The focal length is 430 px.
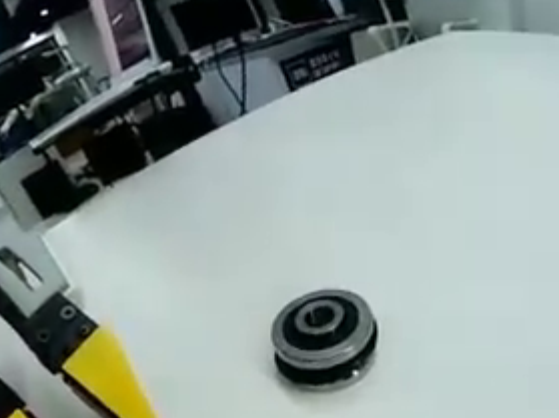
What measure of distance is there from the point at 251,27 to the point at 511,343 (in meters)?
2.84

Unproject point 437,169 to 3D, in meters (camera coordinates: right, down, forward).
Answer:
(0.117, -0.035, 0.299)

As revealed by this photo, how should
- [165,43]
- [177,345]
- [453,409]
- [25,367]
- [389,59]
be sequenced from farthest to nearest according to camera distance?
[389,59] → [165,43] → [25,367] → [177,345] → [453,409]

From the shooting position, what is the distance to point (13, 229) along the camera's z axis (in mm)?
144

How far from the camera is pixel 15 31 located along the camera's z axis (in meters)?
3.98

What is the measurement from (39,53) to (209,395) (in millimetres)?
5128

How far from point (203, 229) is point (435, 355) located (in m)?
0.21

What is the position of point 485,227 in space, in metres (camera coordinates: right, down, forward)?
(0.117, 0.002, 0.220)

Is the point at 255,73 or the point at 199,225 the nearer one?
the point at 199,225

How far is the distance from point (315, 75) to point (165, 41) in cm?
156.9

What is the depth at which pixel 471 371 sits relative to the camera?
0.14 metres

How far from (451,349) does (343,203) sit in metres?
0.15

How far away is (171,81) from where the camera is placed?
2.341ft

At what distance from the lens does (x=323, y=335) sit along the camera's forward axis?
0.505ft

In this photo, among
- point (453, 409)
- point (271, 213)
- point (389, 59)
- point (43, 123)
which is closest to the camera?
point (453, 409)

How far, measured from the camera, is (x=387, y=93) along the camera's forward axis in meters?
0.53

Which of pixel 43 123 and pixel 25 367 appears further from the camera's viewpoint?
pixel 43 123

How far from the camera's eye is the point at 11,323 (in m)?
0.13

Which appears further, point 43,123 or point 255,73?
point 43,123

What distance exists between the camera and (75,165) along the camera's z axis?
3.50 m

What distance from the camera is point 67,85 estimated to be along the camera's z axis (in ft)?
12.18

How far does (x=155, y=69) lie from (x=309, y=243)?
0.52m

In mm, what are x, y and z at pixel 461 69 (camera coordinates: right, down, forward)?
(279, -221, 573)
